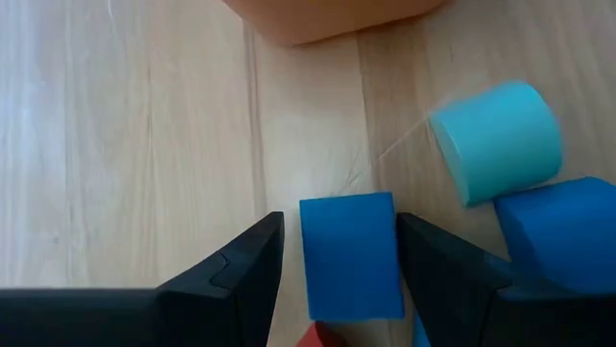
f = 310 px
Q: Which of these is nearer to the robot's fingertips: the light blue cylinder or the blue block? Answer in JSON.
A: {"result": "blue block"}
